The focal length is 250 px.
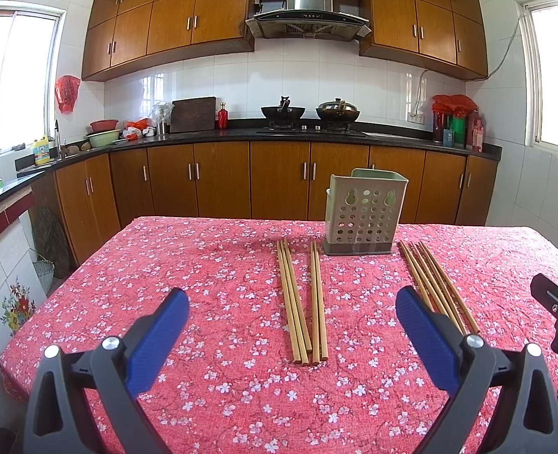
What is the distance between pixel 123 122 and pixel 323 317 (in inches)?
105.32

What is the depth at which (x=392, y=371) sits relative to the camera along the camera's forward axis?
0.213m

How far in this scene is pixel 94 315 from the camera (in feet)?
0.870

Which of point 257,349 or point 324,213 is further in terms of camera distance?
point 324,213

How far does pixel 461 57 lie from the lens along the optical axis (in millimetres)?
1264

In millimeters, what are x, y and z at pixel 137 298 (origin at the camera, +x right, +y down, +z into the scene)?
(-209, 105, 315)

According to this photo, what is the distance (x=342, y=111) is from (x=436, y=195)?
92.5 cm

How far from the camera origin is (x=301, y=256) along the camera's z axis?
17.29 inches

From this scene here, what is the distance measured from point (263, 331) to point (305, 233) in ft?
0.905

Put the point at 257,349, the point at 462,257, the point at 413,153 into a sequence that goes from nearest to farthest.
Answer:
the point at 257,349, the point at 462,257, the point at 413,153

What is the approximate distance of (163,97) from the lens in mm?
1945

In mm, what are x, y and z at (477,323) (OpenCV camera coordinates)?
(276, 140, 248)

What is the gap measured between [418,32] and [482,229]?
5.655 ft

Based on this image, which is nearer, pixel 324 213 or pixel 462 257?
pixel 462 257

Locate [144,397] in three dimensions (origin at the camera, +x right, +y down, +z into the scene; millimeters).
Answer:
(-136, 169, 178)

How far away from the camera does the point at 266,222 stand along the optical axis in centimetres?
57.5

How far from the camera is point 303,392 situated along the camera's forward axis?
0.201 metres

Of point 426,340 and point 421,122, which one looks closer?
point 426,340

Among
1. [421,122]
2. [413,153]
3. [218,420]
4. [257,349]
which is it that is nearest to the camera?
[218,420]

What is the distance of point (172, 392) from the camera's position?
0.622ft

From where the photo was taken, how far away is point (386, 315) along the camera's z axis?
0.963 feet

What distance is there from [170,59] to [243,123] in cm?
94.7

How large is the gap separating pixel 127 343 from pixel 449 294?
1.346ft
